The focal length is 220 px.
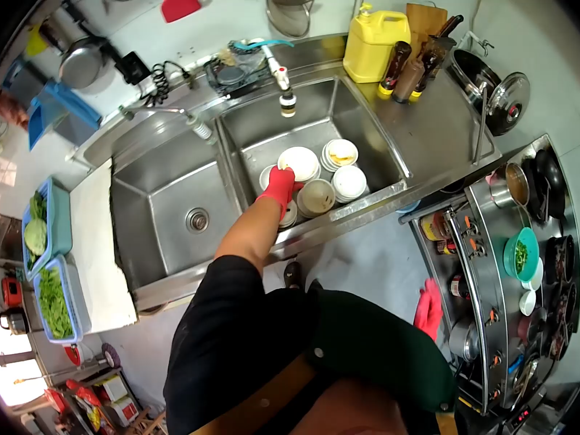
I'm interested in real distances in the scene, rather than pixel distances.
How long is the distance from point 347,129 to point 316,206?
0.380 metres

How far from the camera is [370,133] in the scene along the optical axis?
693 millimetres

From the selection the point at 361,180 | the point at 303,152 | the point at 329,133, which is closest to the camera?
the point at 303,152

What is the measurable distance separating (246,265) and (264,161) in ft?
2.302

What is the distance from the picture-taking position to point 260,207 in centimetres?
43.7

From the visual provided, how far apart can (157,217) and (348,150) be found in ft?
2.877

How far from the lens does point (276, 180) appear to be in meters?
0.556

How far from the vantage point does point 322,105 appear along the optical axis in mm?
915

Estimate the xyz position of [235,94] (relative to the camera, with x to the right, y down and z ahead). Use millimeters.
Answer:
(-192, -436, 686)

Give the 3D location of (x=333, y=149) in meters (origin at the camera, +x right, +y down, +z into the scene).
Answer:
(0.164, -0.257, 0.799)

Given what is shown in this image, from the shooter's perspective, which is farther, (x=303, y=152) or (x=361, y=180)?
(x=361, y=180)

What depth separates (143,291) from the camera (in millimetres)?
567

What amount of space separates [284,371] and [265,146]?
892 mm

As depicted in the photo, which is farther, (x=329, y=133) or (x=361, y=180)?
(x=329, y=133)

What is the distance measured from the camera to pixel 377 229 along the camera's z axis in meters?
1.372

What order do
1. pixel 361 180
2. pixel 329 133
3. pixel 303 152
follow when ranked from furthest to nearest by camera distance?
pixel 329 133, pixel 361 180, pixel 303 152

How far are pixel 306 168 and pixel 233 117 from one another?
1.475 feet

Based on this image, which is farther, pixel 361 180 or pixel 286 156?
pixel 361 180

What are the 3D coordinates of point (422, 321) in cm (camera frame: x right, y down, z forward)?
(29.4, 23.2, 39.2)

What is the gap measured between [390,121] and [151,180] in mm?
1080

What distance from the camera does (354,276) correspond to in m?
1.340

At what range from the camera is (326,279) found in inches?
51.97

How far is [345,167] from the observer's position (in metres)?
0.733
